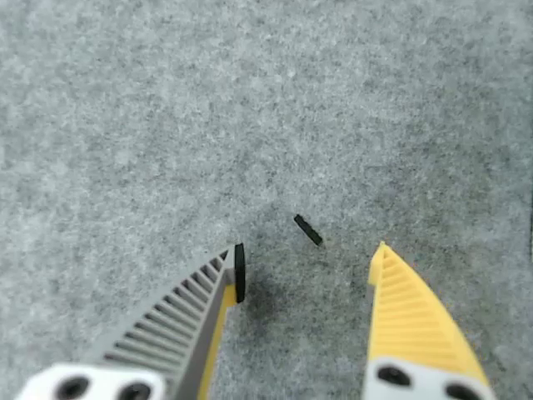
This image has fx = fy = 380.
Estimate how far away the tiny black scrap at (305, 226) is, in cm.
13.4
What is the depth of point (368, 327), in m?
0.13
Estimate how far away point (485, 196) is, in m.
0.14
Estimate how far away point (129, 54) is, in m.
0.14
